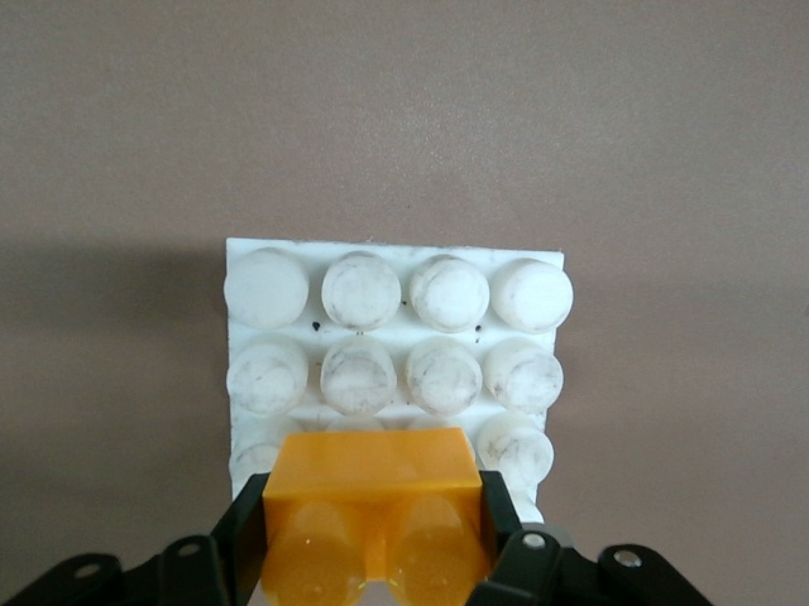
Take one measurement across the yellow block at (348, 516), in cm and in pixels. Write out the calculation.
Actual size ≈ 6.0 cm
Opposite edges: (264, 516), (482, 516)
Size in pixels = 482 - 264 = 218 px
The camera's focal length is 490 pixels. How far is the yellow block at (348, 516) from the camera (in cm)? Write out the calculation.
Distance = focal length · actual size / size in pixels = 490 · 6.0 / 218 = 13.5 cm
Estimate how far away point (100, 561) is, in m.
0.106
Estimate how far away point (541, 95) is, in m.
0.185
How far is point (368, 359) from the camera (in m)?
0.173
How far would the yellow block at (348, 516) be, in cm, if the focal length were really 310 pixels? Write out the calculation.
Distance = focal length · actual size / size in pixels = 310 · 6.0 / 218 = 8.5 cm
